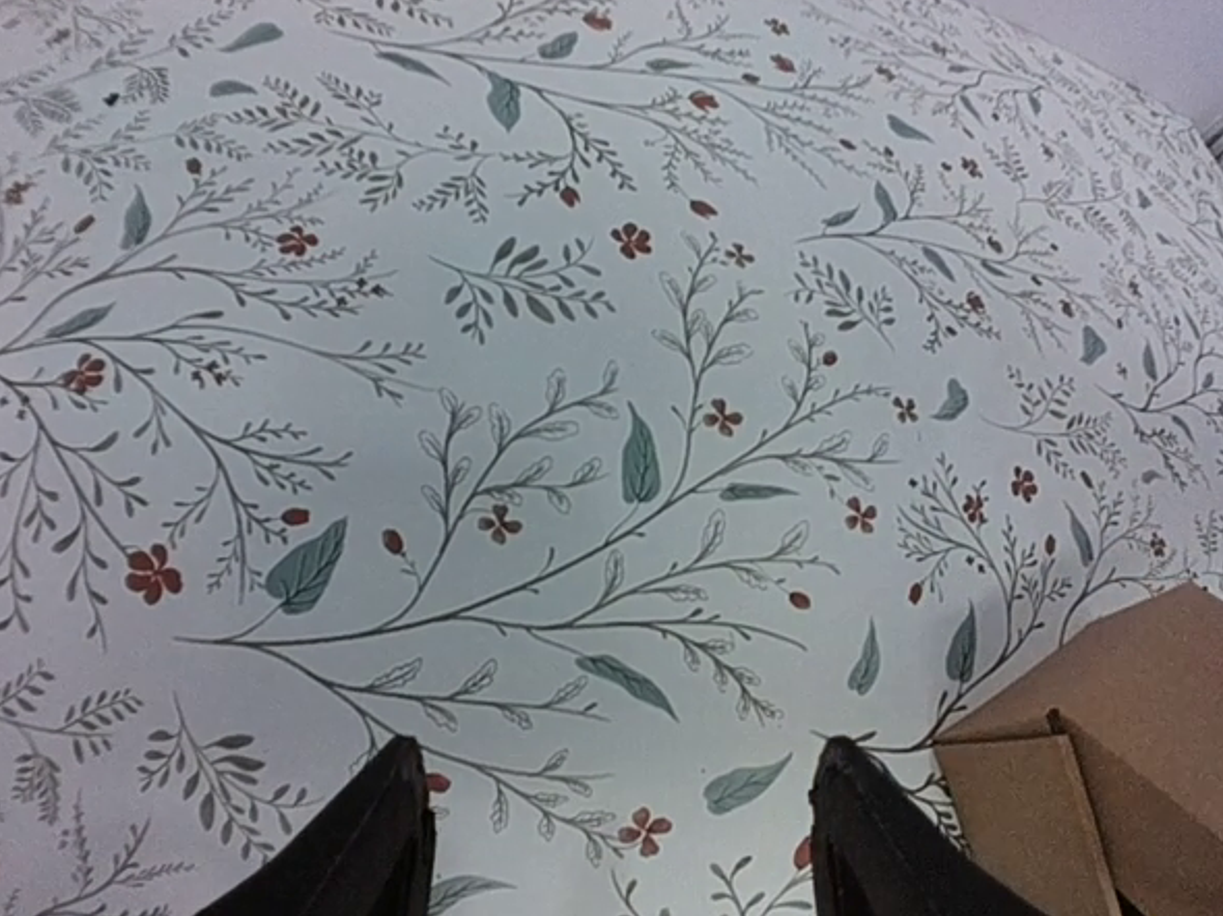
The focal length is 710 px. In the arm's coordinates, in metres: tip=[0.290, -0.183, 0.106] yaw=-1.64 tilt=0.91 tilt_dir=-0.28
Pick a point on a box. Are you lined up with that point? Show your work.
Box: at (1126, 767)
Spot straight below the gripper: (525, 755)
Error right in the image ≈ 0.147 m
Error up in the image ≈ -0.017 m
Image right, in the arm's axes = (cos(yaw), sin(yaw)) = (cos(-1.64), sin(-1.64)) = (-0.069, -0.998)
Image up, in the arm's axes = (-sin(yaw), cos(yaw)) = (0.998, -0.069)
Move = error right × image right + error up × image up = 0.147 × (-0.069, -0.998) + (-0.017) × (0.998, -0.069) = (-0.027, -0.146) m
Goal = tip + move = (0.290, -0.183) + (-0.027, -0.146) = (0.263, -0.329) m
Distance to move = √((-0.027)² + (-0.146)²) = 0.148 m
Lined up (within 0.02 m)? 0.148 ≥ 0.02, so no
